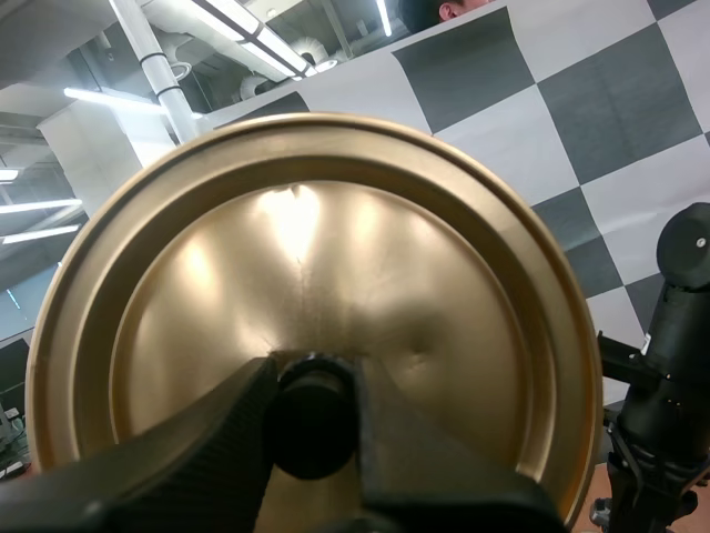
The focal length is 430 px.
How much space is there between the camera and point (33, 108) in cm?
365.9

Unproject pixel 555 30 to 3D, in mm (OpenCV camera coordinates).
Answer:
(264, -323, 586)

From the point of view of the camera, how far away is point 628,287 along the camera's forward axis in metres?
0.61

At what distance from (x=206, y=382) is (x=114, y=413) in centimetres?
3.5

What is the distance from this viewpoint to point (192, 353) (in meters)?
0.15

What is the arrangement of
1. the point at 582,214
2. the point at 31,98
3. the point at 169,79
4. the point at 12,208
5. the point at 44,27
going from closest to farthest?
the point at 582,214 < the point at 169,79 < the point at 44,27 < the point at 31,98 < the point at 12,208

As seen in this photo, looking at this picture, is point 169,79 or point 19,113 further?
point 19,113

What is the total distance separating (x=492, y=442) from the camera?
0.479ft

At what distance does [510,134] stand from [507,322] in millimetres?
541

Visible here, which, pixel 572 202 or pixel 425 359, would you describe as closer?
pixel 425 359

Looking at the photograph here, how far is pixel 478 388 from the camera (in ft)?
0.48

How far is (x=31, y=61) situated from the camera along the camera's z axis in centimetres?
257.7

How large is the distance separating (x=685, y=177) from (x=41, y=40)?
10.311 feet

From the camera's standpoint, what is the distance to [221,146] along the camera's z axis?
0.482 ft

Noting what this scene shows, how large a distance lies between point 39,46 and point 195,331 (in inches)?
126.26

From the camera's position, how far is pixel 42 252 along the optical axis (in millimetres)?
4475

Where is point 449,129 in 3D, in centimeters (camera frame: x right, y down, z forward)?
(12.9, -20.3, 64.1)

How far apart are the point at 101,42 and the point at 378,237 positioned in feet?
13.37

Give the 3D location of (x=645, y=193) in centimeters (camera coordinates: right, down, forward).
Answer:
(39.0, -9.9, 59.0)

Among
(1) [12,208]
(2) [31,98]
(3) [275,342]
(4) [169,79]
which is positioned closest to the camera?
(3) [275,342]

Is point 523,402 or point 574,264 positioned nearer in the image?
point 523,402

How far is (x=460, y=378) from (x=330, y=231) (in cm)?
6.7

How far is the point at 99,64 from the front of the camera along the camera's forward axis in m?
3.45
